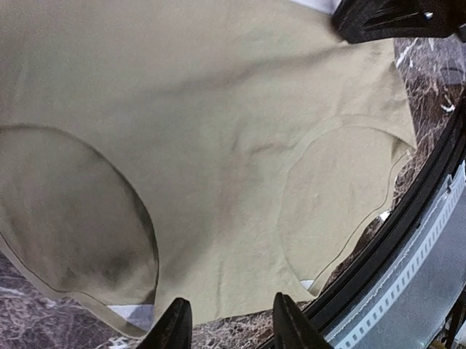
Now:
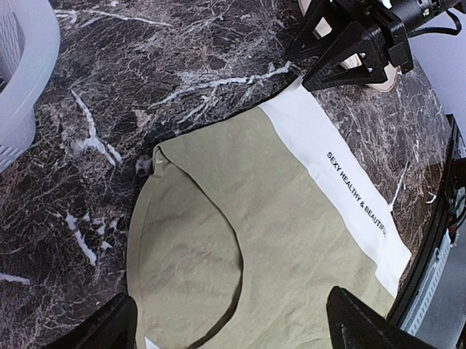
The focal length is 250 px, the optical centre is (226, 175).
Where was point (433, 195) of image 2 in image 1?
[451, 105]
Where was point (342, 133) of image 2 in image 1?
out of view
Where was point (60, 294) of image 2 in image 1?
out of view
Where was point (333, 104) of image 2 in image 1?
out of view
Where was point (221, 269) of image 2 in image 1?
[67, 63]
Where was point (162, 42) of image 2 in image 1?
out of view
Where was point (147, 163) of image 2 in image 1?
out of view
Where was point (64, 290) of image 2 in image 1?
out of view
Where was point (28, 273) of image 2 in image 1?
out of view
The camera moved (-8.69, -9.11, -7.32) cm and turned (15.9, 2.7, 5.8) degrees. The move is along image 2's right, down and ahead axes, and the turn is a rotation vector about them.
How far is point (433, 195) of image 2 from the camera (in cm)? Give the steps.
In image 1: (451, 105)
Lens distortion: too large to triangulate
Depth by eye ≈ 33.9 cm
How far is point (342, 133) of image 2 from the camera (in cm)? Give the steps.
In image 1: out of view, so can't triangulate
Depth by eye ≈ 25.6 cm
